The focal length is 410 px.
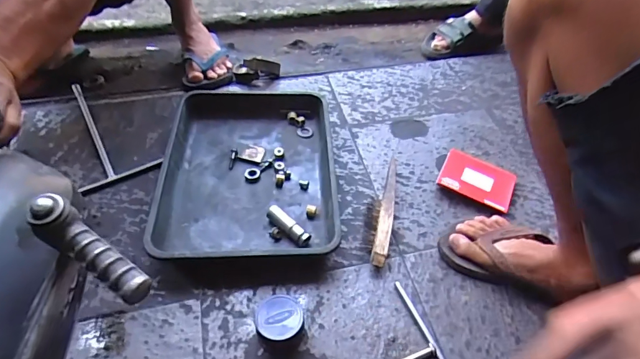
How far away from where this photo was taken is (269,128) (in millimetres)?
781

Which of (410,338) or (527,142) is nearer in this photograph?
(410,338)

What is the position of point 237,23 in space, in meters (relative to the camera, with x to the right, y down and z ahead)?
(-0.226, -0.426, 1.121)

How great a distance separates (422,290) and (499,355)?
12.5 cm

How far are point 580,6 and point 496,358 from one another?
0.421 meters

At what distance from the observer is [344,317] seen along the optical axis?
1.812 feet

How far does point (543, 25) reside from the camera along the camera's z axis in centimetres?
35.1

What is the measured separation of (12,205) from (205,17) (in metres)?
1.005

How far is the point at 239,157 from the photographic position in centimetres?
72.7

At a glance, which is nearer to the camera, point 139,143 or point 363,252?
point 363,252

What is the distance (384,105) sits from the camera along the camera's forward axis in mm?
844

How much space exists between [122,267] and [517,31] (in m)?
0.377

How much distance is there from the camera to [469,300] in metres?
0.572

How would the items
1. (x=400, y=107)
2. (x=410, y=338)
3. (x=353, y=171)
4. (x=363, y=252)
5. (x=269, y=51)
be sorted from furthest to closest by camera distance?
1. (x=269, y=51)
2. (x=400, y=107)
3. (x=353, y=171)
4. (x=363, y=252)
5. (x=410, y=338)

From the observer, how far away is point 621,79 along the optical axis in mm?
315

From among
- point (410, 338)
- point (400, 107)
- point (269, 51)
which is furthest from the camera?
point (269, 51)

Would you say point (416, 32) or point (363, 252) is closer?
point (363, 252)

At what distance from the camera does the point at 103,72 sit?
93.3cm

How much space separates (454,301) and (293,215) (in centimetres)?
27.2

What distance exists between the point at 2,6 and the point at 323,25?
80.4 centimetres

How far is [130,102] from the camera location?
0.828 metres

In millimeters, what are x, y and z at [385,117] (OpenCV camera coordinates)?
(133, -124, 817)

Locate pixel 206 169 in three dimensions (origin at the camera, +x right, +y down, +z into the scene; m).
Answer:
(-0.197, -0.018, 0.710)
